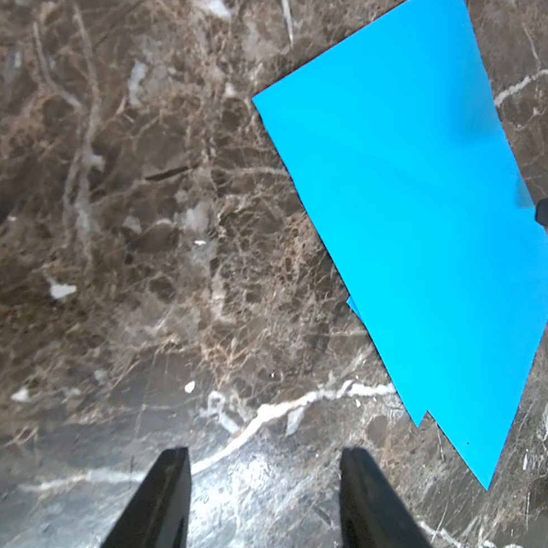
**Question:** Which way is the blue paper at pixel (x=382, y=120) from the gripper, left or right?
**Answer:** right

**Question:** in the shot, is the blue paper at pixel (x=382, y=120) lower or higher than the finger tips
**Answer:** higher

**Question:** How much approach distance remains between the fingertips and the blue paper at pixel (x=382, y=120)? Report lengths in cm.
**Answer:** 15.2

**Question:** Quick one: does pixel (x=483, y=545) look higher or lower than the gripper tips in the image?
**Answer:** lower

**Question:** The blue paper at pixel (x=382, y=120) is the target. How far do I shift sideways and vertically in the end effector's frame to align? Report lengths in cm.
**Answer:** right 6.5 / up 5.5

